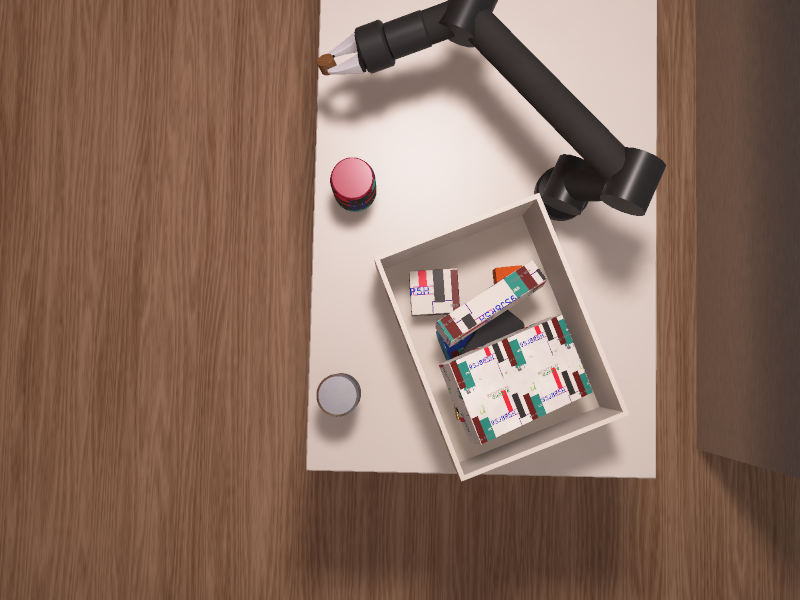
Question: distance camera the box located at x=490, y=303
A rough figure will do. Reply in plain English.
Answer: Its depth is about 1.5 metres.

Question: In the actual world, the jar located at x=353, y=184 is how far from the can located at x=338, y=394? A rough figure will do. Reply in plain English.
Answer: Approximately 0.4 metres.

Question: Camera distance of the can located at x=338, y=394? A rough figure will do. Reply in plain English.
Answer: Maybe 1.5 metres.

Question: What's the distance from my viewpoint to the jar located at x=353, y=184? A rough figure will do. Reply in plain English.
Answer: The jar located at x=353, y=184 sits about 1.5 metres away.

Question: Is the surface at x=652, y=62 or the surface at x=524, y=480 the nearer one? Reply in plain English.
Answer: Looks like the surface at x=652, y=62.

